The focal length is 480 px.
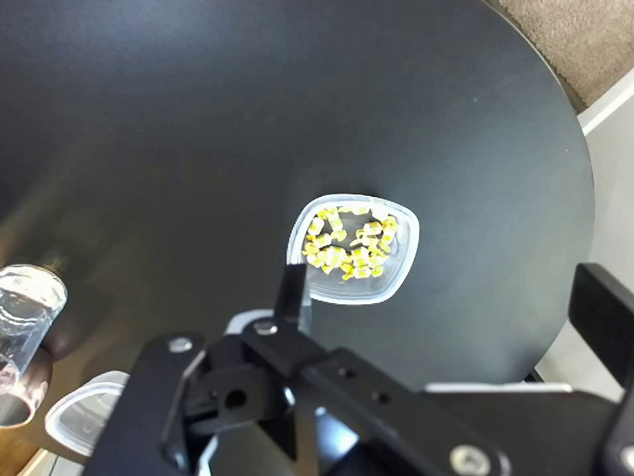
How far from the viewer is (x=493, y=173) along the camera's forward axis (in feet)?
2.161

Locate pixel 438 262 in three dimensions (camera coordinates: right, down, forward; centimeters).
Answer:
(18.8, 3.8, 73.3)

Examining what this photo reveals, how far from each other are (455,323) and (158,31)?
605 mm

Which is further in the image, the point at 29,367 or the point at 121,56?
the point at 29,367

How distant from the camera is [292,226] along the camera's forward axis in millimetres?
689

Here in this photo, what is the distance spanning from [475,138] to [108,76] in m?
0.453

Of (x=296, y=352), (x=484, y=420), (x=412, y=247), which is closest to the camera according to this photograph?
(x=484, y=420)

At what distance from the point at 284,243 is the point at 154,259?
185 mm

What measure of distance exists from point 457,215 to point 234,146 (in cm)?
32.7

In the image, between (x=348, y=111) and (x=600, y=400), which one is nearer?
(x=600, y=400)

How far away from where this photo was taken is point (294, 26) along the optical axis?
0.549 meters

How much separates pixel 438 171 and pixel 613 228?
0.694 metres

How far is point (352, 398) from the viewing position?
0.277ft

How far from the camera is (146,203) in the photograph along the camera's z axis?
66.0cm

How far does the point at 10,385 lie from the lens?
67.3cm

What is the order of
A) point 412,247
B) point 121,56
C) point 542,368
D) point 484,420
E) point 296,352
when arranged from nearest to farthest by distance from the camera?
point 484,420 < point 296,352 < point 121,56 < point 412,247 < point 542,368

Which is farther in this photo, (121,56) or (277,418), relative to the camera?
(121,56)

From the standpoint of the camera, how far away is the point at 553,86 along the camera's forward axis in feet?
1.959

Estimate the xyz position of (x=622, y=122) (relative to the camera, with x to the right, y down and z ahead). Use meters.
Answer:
(0.805, -0.305, 1.225)

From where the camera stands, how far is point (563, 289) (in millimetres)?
772

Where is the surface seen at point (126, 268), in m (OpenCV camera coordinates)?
(-0.271, 0.044, 0.714)

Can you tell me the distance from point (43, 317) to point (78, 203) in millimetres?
177

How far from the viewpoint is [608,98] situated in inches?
51.69
